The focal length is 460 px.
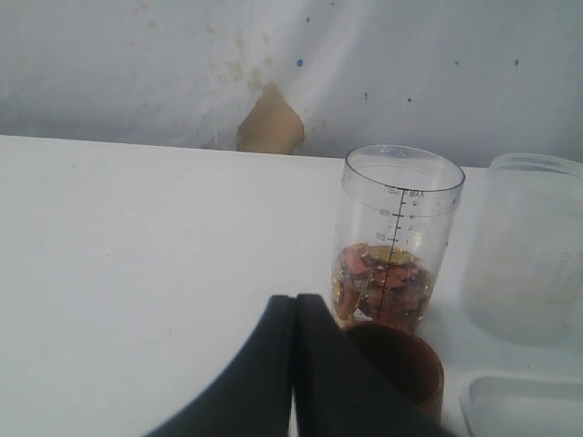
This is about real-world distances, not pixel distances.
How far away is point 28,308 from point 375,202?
300 millimetres

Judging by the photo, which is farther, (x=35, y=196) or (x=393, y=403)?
(x=35, y=196)

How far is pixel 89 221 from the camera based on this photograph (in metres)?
0.518

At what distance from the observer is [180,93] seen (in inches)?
28.83

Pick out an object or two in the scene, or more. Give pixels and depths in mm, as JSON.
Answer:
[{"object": "white tray", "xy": [523, 405], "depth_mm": 345}, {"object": "measuring cup", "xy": [397, 237], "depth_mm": 315}, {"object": "frosted tumbler", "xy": [537, 246], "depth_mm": 360}, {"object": "brown-gold cup", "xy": [406, 363], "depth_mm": 294}]

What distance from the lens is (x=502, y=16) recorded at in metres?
0.676

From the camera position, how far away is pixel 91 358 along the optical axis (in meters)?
0.350

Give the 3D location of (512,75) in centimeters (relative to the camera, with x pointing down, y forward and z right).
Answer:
(-22.4, 71.9, 34.4)

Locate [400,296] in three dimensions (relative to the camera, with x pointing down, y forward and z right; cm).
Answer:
(5.7, 34.4, 8.1)

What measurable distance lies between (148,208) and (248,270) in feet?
0.564

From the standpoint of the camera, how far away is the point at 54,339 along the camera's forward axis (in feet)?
1.194

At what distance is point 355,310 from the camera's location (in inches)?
14.23

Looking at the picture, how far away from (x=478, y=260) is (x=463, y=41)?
1.406 ft

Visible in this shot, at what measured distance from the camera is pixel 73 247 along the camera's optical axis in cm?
47.1

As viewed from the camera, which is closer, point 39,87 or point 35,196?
point 35,196

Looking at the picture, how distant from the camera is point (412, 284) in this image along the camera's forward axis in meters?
0.341

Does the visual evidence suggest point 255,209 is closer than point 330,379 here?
No

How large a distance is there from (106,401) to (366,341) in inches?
7.10
